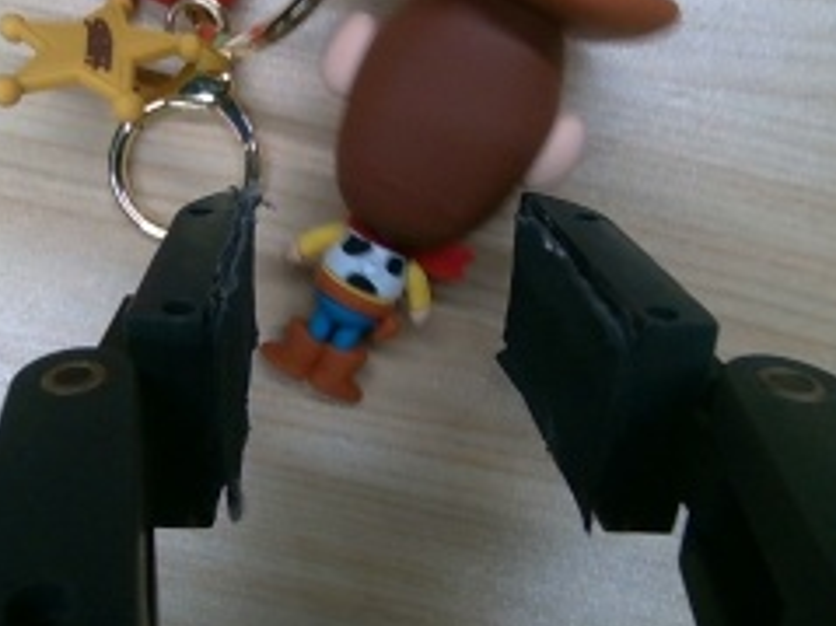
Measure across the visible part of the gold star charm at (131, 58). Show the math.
Real size ≈ 2.8 cm
Edges: (25, 44), (223, 71)
Apparent size = √((223 - 25)² + (71 - 44)²) = 200 px
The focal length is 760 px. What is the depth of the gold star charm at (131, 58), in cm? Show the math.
Depth = focal length · real size / apparent size = 760 · 2.8 / 200 = 10.6 cm
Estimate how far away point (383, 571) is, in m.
0.116
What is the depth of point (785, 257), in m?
0.115
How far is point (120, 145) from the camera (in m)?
0.117
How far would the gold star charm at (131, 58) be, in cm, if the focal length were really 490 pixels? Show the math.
Depth = focal length · real size / apparent size = 490 · 2.8 / 200 = 6.9 cm
